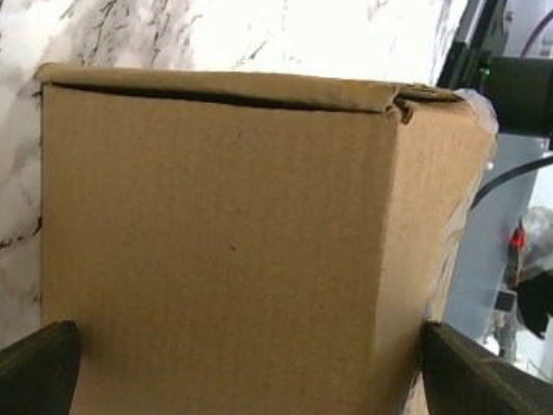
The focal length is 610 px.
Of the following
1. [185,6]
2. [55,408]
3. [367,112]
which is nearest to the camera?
[367,112]

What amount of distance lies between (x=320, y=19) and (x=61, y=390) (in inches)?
7.71

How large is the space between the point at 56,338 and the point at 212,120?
6.0 centimetres

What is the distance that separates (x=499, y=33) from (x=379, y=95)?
0.51 meters

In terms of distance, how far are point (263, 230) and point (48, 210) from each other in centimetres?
6.3

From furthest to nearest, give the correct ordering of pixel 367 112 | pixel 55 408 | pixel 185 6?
pixel 185 6 → pixel 55 408 → pixel 367 112

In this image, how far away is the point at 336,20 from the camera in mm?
283

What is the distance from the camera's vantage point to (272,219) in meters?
0.12

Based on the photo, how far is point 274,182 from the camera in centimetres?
11.6

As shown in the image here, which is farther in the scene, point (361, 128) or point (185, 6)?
point (185, 6)

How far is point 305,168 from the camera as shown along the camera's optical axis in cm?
11.2

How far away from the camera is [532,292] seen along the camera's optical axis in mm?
1834

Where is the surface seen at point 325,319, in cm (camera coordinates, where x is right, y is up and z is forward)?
(0.9, -2.1, 11.3)

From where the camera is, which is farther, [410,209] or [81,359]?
[81,359]

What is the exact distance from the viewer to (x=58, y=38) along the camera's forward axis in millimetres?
151

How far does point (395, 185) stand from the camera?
0.345ft

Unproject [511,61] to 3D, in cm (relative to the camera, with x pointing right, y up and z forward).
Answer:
(18.7, 11.5, 49.5)

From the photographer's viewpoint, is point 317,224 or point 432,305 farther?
point 432,305

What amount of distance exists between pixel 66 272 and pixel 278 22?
0.14m

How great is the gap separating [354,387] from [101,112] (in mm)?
81

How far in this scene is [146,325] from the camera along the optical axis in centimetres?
13.5

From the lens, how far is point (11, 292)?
0.15 m

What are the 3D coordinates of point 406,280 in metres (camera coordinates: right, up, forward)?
(0.025, -0.014, 0.118)
